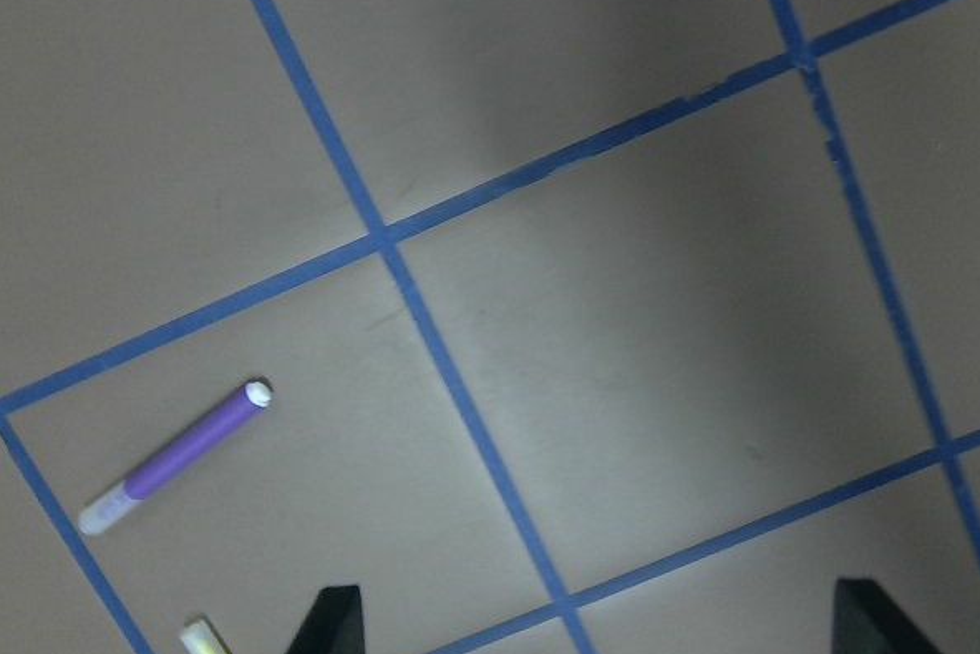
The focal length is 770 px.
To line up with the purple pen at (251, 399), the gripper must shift left.
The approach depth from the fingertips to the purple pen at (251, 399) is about 25 cm.
